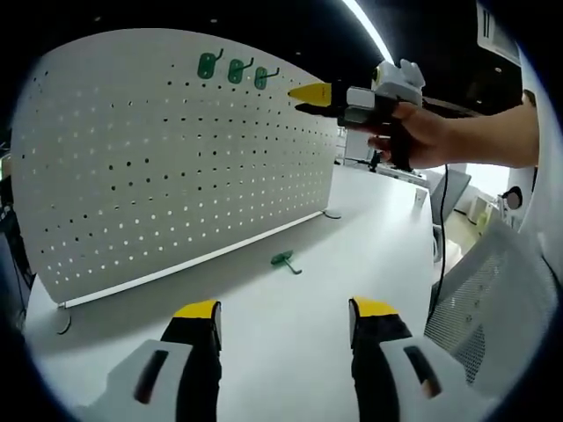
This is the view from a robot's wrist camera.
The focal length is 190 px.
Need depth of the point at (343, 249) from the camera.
Depth: 37.9cm.
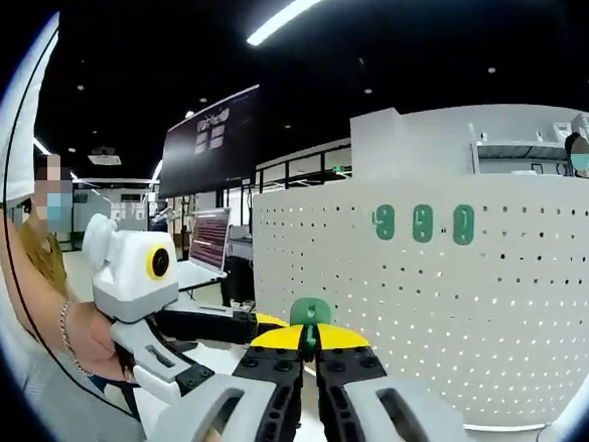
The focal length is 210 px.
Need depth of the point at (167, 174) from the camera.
Depth: 85.1cm.
